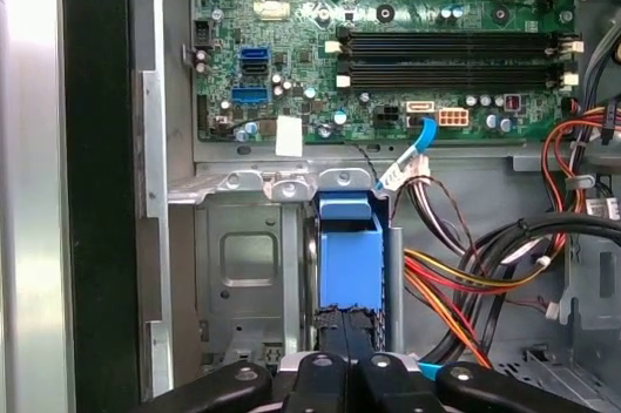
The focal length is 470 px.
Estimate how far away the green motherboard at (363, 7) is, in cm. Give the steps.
Actual size ≈ 24.1 cm
Opposite edges: (194, 7), (573, 7)
Size in pixels = 573 - 194 = 379 px
Distance from the camera = focal length × actual size / size in pixels = 470 × 24.1 / 379 = 29.9 cm
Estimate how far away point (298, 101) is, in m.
0.288
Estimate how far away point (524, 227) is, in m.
0.253
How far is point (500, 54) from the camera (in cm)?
29.0
